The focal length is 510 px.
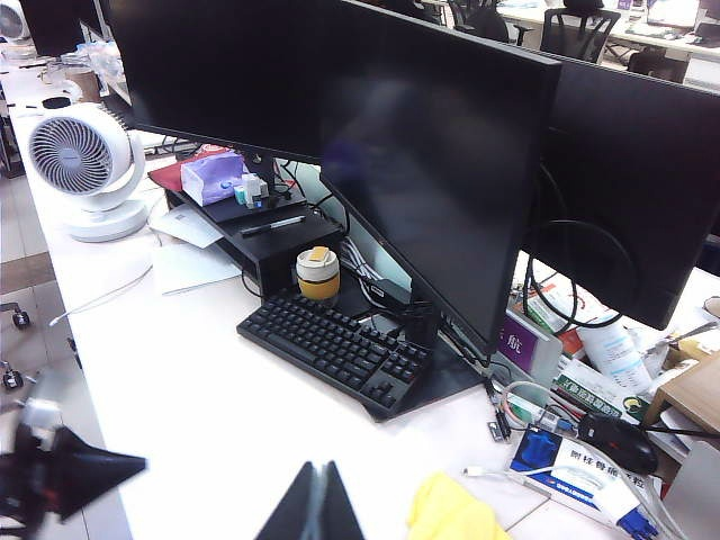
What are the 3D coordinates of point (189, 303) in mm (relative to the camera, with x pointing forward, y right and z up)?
(1081, -373, -73)

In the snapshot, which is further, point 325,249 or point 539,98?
point 325,249

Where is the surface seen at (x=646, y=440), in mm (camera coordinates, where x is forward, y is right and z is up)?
(726, 395, -243)

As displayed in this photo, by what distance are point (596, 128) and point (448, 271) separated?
0.289m

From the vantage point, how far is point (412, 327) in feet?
3.110

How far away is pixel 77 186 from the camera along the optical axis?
1.195m

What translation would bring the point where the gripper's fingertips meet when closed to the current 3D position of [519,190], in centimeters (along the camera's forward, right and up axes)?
(38.4, 15.2, 11.0)

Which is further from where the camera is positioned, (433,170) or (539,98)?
(433,170)

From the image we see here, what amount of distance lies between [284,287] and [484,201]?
0.629 m

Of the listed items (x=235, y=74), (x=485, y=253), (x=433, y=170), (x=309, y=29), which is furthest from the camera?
(x=235, y=74)

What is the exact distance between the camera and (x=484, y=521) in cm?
64.8

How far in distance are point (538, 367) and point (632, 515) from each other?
0.227 metres

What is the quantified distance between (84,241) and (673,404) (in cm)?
127.8

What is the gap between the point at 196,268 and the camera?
3.885 feet

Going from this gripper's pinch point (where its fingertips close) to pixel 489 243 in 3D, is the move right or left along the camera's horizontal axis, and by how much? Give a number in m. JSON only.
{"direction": "right", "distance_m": 0.139}

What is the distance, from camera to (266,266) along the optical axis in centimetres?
102.3

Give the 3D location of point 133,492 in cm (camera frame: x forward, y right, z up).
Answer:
(72.1, -32.7, -31.4)

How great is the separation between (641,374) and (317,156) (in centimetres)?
71.3

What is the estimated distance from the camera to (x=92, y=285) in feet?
3.706

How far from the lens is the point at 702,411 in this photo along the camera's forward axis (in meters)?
0.687

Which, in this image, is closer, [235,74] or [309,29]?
[309,29]

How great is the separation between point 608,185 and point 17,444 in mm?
745

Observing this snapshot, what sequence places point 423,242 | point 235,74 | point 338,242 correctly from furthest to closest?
point 338,242 → point 235,74 → point 423,242

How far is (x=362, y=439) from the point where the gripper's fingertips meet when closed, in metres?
0.740

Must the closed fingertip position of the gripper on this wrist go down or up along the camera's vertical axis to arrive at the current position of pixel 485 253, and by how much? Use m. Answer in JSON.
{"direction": "up", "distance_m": 0.053}

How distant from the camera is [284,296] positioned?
1.033m

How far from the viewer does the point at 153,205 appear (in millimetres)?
1431
